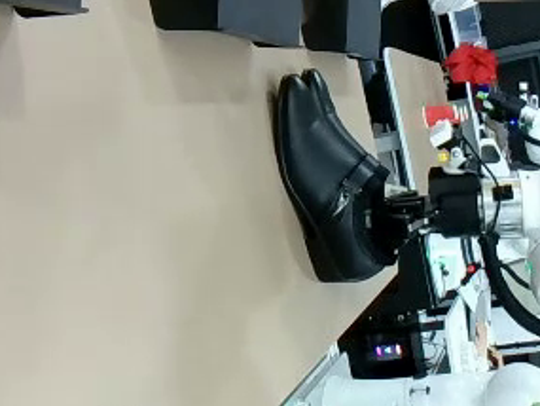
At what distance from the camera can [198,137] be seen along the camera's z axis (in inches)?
25.75

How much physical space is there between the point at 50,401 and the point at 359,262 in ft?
1.643

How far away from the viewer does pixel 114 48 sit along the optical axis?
0.544 metres

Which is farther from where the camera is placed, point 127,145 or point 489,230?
point 489,230

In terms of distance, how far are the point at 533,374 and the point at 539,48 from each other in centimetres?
394.3

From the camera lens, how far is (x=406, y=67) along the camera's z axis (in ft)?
7.318

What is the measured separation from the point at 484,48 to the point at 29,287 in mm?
4151

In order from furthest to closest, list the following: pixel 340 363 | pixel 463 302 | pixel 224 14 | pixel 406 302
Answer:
pixel 463 302 > pixel 406 302 > pixel 340 363 > pixel 224 14

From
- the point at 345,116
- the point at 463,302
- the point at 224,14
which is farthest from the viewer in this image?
the point at 463,302

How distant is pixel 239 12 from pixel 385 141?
1588 millimetres

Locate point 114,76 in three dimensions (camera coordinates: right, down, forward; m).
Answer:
(-0.126, -0.101, 0.540)

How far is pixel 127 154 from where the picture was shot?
540 mm

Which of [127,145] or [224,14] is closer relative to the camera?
[127,145]

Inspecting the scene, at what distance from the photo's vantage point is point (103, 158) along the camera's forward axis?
510 mm

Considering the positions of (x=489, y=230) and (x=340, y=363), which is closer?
(x=489, y=230)

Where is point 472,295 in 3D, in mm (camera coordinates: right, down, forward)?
(766, 347, 2512)

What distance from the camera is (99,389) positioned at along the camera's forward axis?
0.453m

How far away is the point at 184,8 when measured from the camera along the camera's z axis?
60.0 cm

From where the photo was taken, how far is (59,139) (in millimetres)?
465

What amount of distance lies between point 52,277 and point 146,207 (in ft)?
0.431

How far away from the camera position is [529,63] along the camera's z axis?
446.9 cm

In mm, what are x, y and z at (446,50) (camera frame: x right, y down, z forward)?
(1186, -1051, 4510)

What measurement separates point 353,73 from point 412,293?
111.3 cm
